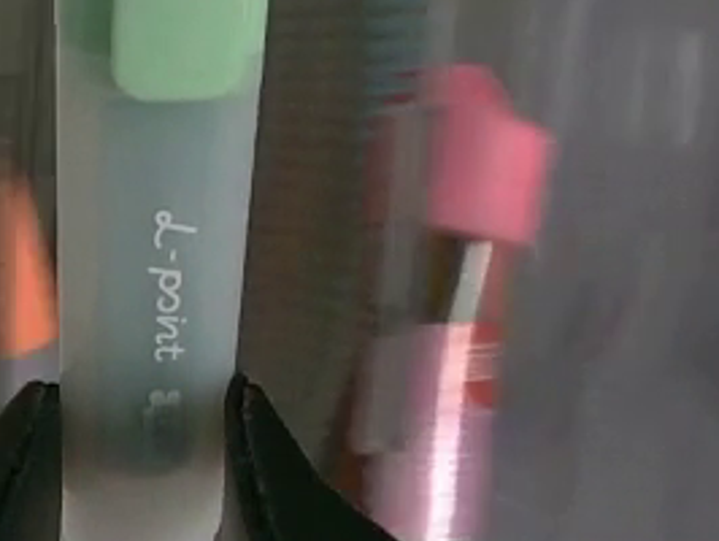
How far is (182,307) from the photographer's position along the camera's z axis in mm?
129

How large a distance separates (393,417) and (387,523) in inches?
0.96

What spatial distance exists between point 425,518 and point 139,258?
5.55 inches

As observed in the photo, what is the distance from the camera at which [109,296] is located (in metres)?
0.13

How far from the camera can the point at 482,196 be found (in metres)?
0.24

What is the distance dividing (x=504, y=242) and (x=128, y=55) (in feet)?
0.48

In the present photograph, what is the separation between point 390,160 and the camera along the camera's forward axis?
0.25 metres

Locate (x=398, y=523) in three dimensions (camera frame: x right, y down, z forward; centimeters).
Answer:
(0.8, 5.8, 24.6)

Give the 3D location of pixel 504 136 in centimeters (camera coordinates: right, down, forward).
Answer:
(3.1, -3.0, 24.4)

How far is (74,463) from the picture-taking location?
0.14 meters

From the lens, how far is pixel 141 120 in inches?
4.62

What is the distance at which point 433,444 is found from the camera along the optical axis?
24.5 cm

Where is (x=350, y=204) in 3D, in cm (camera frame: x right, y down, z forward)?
(-0.3, -1.6, 25.3)

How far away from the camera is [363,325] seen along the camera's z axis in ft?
0.81

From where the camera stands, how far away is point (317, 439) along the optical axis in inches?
10.15
